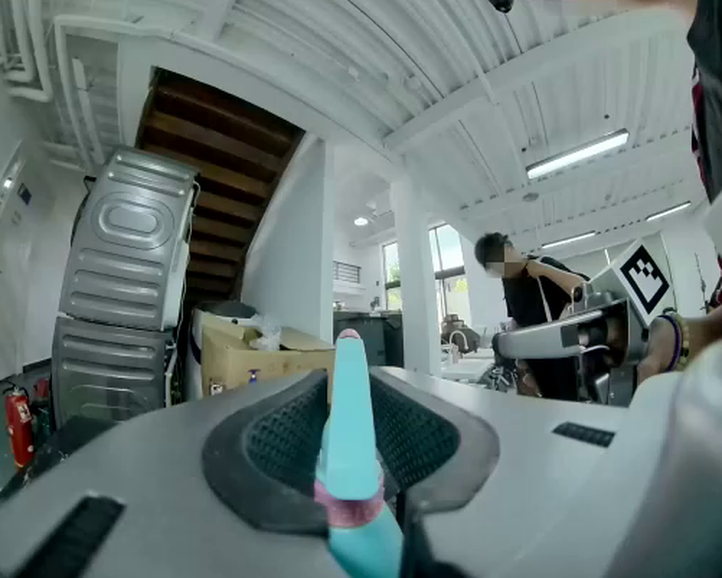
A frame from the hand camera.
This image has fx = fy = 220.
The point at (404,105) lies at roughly 58 inches from the camera.
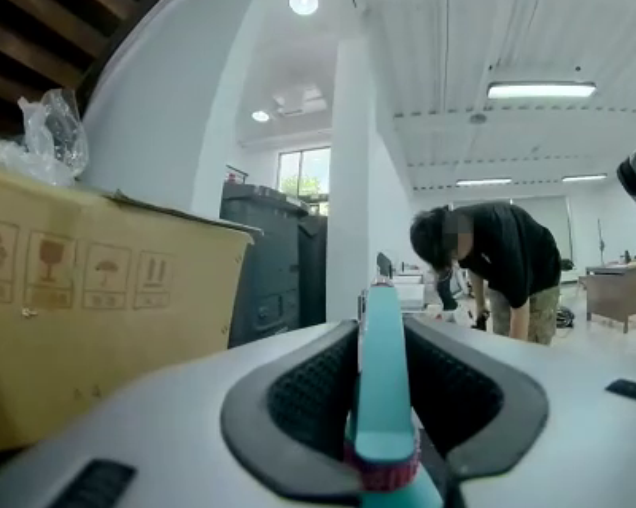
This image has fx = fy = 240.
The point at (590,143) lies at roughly 85 inches from the camera.
